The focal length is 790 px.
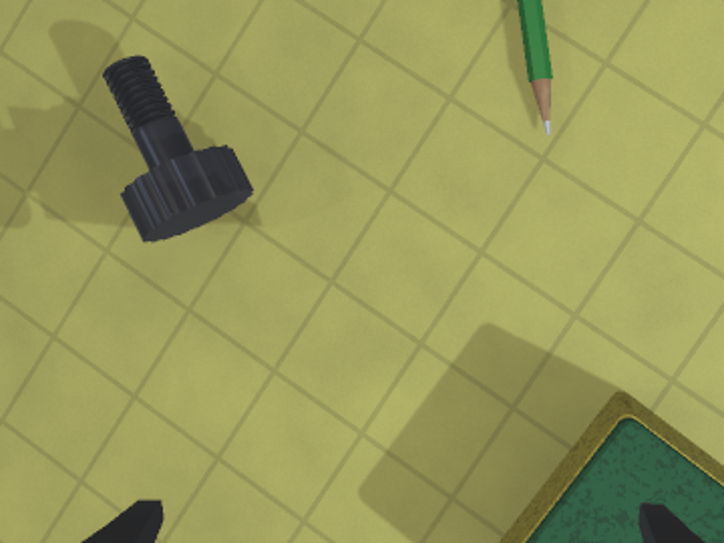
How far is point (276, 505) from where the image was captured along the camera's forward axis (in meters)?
0.29

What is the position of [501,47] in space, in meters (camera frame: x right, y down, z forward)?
(0.047, -0.075, 0.257)

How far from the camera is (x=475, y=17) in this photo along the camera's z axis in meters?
0.26

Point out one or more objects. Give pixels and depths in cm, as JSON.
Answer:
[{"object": "bolt", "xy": [179, 173], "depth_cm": 25.0}]

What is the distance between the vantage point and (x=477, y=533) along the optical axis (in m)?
0.27

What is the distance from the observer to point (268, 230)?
0.28m

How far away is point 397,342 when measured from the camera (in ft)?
0.90

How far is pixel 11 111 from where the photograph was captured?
0.30 m

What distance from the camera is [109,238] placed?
0.980 feet

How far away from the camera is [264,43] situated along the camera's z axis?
0.911ft
